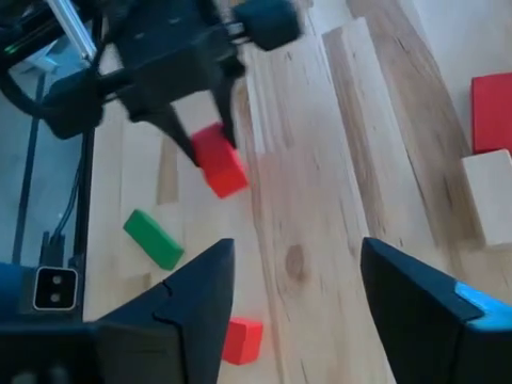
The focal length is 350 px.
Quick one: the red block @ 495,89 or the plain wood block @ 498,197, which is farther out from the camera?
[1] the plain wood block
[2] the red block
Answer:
[2]
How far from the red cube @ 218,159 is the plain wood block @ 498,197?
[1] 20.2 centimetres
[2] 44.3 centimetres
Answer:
[1]
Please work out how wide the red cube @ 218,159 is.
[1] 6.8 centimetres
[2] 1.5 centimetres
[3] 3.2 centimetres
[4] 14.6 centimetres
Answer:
[3]
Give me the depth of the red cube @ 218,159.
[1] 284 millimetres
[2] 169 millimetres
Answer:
[1]
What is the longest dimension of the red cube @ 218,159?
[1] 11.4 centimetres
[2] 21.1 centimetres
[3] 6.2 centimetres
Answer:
[3]
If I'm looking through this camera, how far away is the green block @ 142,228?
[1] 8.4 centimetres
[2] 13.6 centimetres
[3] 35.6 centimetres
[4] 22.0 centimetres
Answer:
[3]
